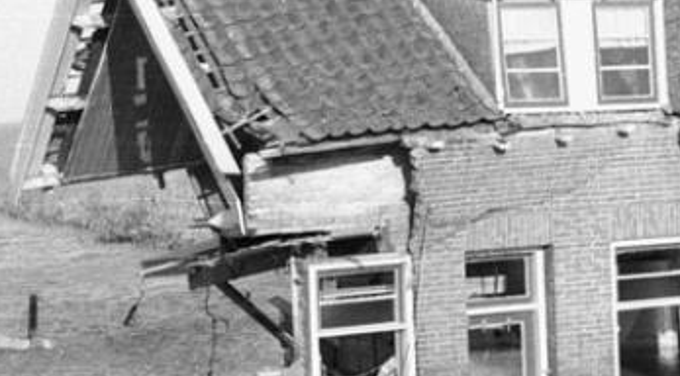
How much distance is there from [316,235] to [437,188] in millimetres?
1493

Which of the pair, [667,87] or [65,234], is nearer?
[667,87]

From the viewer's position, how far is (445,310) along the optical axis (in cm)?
2317

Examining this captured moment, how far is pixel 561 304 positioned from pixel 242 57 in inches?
183

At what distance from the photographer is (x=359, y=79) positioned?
23483 mm

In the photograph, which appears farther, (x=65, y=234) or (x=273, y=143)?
(x=65, y=234)

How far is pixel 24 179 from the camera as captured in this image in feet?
86.8

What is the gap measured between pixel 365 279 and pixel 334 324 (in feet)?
2.12

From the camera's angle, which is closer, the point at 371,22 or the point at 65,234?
the point at 371,22

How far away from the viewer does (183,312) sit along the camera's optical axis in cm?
4079

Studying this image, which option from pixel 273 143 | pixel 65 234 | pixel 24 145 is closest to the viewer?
pixel 273 143

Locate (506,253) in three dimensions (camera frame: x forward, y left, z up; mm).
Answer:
(23735, -1919, -761)

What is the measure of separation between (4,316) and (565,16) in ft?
68.1

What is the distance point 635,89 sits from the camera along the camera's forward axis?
24.1m

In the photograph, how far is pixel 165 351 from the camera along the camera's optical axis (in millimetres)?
35076

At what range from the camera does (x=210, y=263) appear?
23624 mm

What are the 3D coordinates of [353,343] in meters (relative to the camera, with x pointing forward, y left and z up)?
(25.33, -0.17, -1.90)

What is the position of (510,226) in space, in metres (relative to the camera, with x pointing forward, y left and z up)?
(23.48, -1.94, -0.44)

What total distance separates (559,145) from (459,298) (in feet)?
7.10

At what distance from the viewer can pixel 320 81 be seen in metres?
23.4

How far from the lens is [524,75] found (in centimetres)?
2359

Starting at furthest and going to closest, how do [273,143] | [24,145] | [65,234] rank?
[65,234], [24,145], [273,143]

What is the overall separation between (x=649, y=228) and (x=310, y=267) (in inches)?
170
